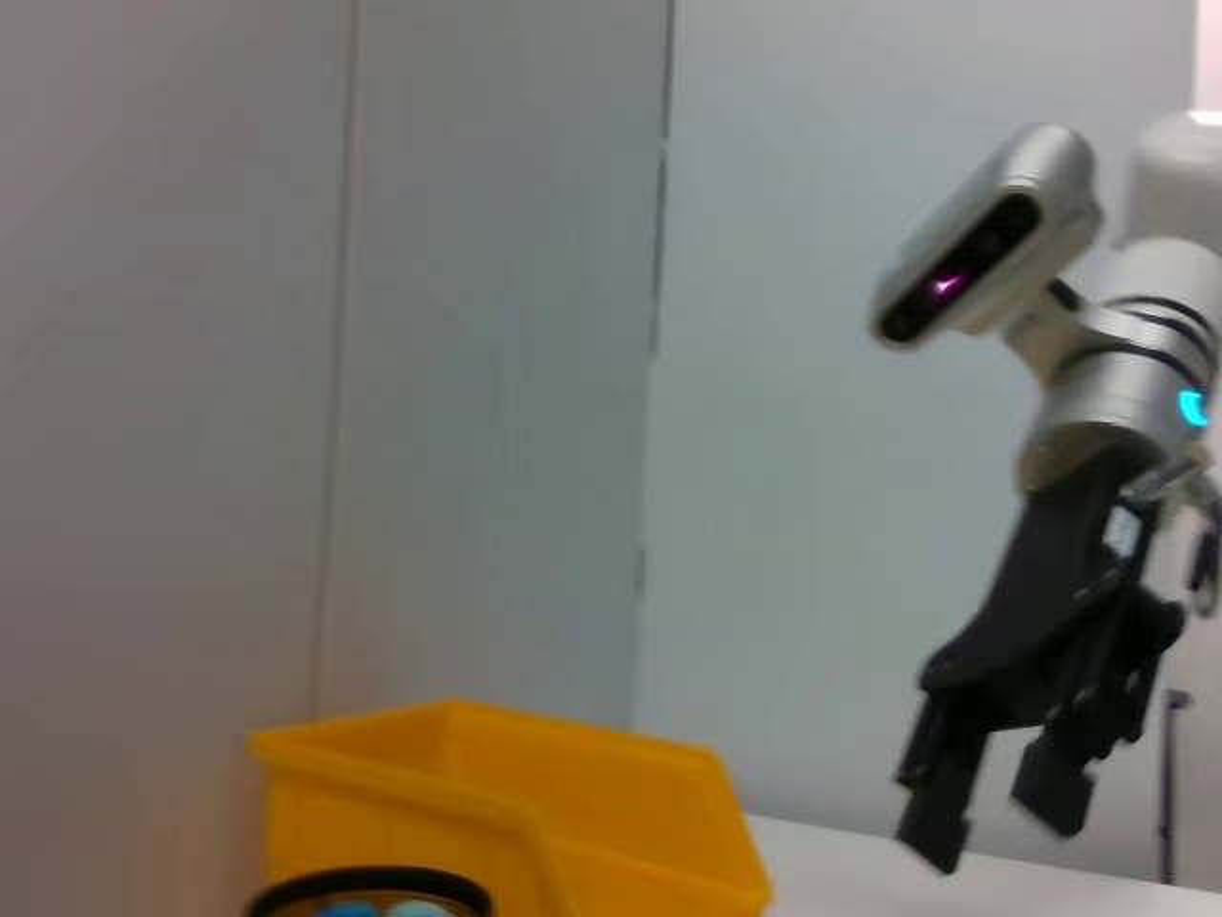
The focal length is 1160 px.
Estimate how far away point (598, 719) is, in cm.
92.9
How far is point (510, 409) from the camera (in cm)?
79.8
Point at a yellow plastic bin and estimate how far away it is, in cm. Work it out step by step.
Position in the image: (575, 820)
Endpoints: (270, 774), (755, 853)
Size in pixels = √((755 - 270)² + (853 - 774)²) = 491 px
Actual size ≈ 23.5 cm
Distance from the camera = focal length × actual size / size in pixels = 1160 × 23.5 / 491 = 55.5 cm
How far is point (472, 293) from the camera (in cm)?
75.2
